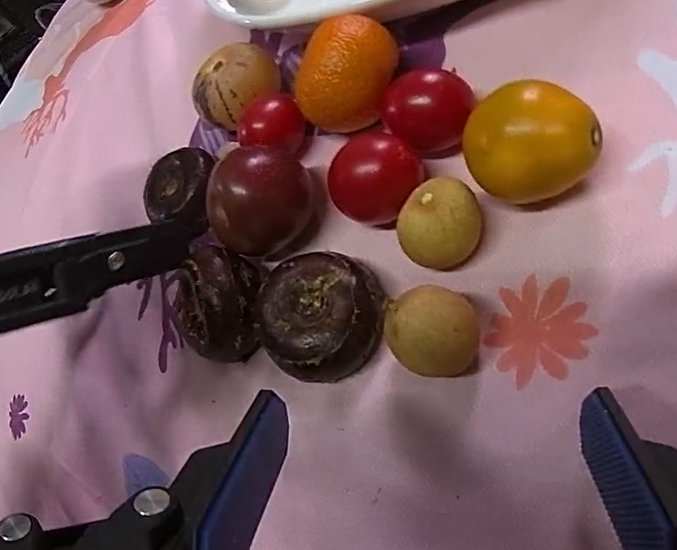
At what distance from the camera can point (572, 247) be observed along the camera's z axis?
14.3 cm

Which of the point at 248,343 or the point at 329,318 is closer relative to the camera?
the point at 329,318

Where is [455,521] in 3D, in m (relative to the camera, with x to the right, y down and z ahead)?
(0.031, 0.071, 0.133)

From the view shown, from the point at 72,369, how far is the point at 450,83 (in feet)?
0.76

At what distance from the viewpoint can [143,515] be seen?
76mm

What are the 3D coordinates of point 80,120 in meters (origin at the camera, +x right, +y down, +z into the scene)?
(-0.198, -0.111, 0.341)

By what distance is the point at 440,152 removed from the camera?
0.575ft

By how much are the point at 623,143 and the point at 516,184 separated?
0.04 m

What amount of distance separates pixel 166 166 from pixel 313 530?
0.16m

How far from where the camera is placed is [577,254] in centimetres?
14.1

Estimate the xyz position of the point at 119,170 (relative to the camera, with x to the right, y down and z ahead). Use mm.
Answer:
(-132, -60, 283)

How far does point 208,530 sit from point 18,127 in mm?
489

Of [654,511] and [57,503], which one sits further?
[57,503]

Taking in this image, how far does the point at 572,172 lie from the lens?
0.13m

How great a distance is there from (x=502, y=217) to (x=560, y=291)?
3.1 centimetres

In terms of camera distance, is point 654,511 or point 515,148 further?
point 515,148

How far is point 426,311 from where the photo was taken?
13.4 centimetres

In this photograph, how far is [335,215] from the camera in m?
0.19

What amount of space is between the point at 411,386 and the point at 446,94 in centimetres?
9.4

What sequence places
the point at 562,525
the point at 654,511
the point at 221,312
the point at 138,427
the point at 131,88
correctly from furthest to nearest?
the point at 131,88 → the point at 138,427 → the point at 221,312 → the point at 562,525 → the point at 654,511

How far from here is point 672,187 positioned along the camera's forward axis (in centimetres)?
13.1

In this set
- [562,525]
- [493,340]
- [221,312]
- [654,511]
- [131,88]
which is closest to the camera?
[654,511]

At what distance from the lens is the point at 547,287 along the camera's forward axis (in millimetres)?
143
